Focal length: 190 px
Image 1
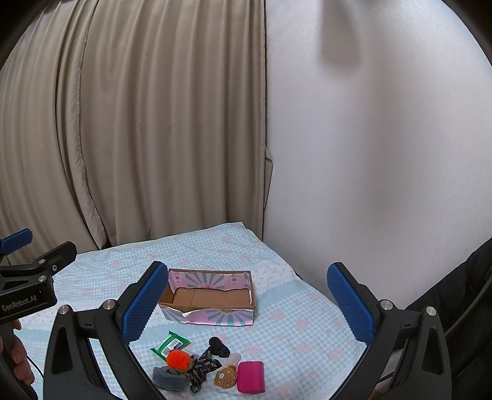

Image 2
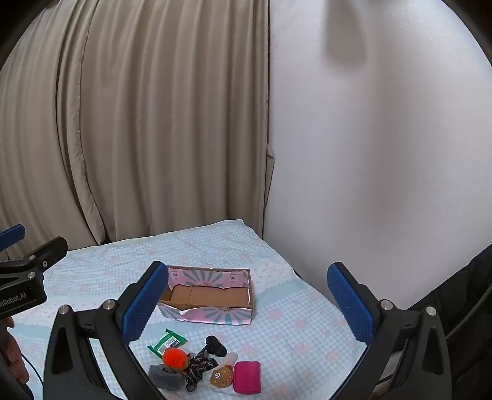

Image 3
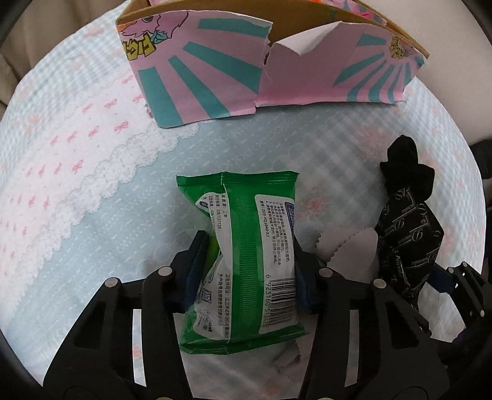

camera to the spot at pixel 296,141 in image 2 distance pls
around 857mm

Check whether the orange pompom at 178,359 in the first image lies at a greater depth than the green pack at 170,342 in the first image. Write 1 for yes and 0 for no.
0

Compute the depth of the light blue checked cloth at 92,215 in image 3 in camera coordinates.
around 114mm

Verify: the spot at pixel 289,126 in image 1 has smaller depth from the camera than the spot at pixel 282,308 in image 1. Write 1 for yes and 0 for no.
0

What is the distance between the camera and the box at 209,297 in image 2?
around 637mm

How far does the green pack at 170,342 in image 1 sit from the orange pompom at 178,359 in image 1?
around 79mm

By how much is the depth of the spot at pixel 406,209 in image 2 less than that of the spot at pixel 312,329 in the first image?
75mm

